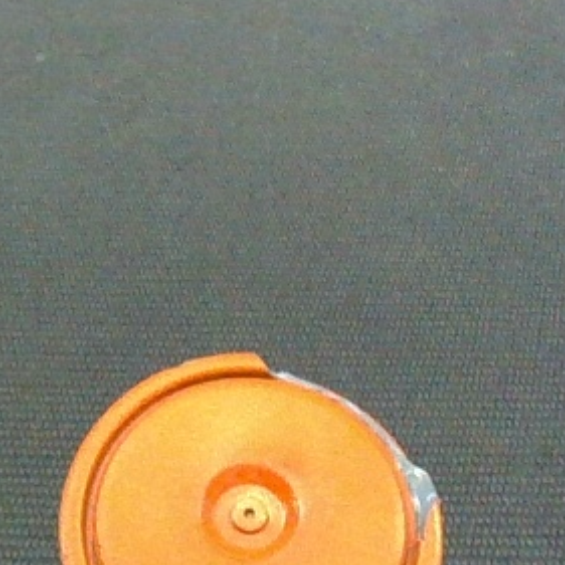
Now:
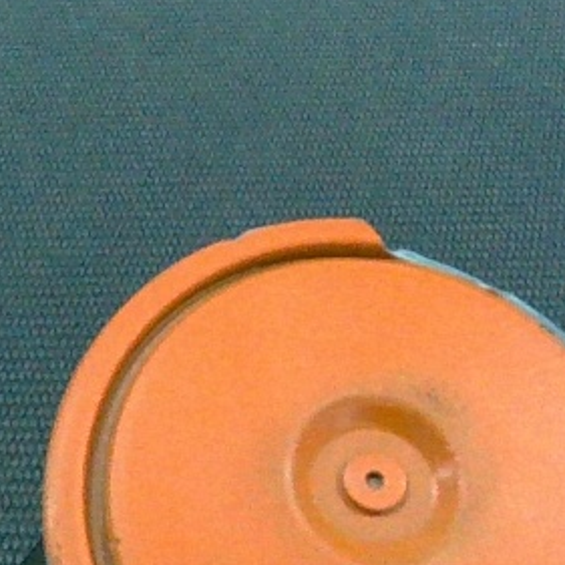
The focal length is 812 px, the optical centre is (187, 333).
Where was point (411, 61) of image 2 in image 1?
[386, 181]
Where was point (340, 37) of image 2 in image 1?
[329, 159]
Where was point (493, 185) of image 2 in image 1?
[447, 289]
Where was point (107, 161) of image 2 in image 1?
[134, 261]
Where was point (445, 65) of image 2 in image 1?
[414, 186]
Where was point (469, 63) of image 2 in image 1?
[435, 184]
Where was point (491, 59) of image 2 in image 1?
[453, 181]
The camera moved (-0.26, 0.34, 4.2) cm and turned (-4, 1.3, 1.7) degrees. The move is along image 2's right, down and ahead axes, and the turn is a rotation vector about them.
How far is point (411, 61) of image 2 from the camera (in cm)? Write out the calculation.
Match in image 1: (386, 181)
Lens distortion: small
Corrected for the turn = (386, 181) rotated by (4, -1.3, -1.7) degrees = (364, 117)
Disparity in y = 117 - 61 = 56 px
Pixels from centre = 117 - 333 = -216 px
Depth = (focal length * move down - pixels from centre * move ahead) / disparity = (812 * 0.34 - (-216) * 4.2) / 56 = (276.08 - (-907.2)) / 56 = 1183.28 / 56 = 21.1 cm
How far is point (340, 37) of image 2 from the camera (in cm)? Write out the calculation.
Match in image 1: (329, 159)
Lens distortion: small
Corrected for the turn = (329, 159) rotated by (4, -1.3, -1.7) degrees = (306, 96)
Disparity in y = 96 - 37 = 59 px
Pixels from centre = 96 - 333 = -237 px
Depth = (focal length * move down - pixels from centre * move ahead) / disparity = (812 * 0.34 - (-237) * 4.2) / 59 = (276.08 - (-995.4)) / 59 = 1271.48 / 59 = 21.6 cm
